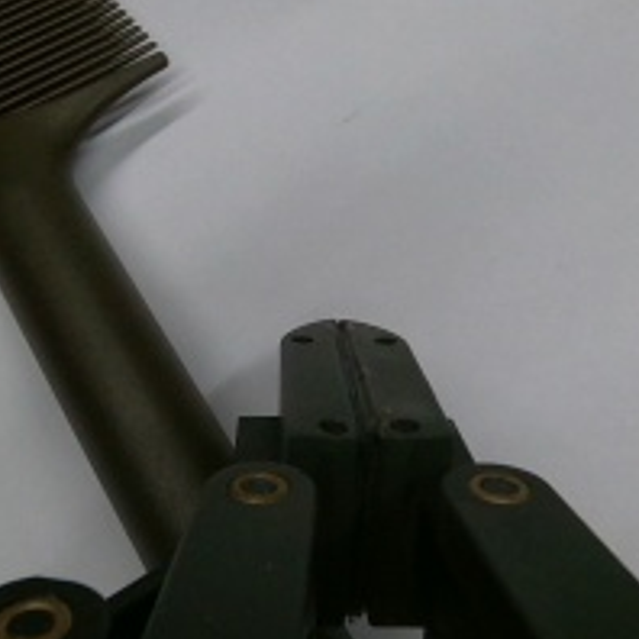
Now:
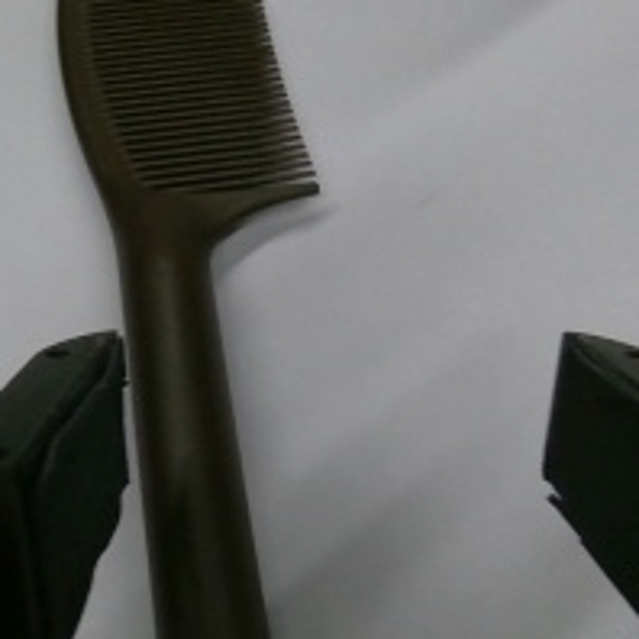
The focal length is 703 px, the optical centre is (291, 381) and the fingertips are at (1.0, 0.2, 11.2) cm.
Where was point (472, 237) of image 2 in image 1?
[406, 154]
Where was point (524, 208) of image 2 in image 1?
[468, 118]
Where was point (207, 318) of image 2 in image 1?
[91, 240]
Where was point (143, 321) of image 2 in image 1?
[18, 265]
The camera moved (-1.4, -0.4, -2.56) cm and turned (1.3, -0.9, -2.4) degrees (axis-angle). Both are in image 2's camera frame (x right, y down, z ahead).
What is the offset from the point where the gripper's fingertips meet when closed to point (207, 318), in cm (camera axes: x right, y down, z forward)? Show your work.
Match in image 1: (91, 240)
Lens distortion: small
Without the rotation = (91, 240) rotated by (-1.3, 0.9, 2.4) degrees = (109, 249)
Shift in x = 109 - 207 = -98 px
Pixels from centre = 109 - 291 = -182 px
Depth = (focal length × move right - pixels from centre × move ahead) / shift = (703 × (-1.4) - (-182) × (-2.56)) / (-98) = (-984.2 - 465.92) / (-98) = -1450.12 / (-98) = 14.8 cm
Right of the camera = (x - centre x) × depth / focal length = (207 - 291) × 14.8 / 703 = -1.8 cm
Down from the camera = (y - centre y) × depth / focal length = (318 - 381) × 14.8 / 703 = -1.3 cm
From the fingertips = (right, down, depth) - fingertips = (-1.8, -1.3, 14.8) - (1.0, 0.2, 11.2) = (-2.8, -1.5, 3.6) cm
Would the fingertips close on that exact spot? no
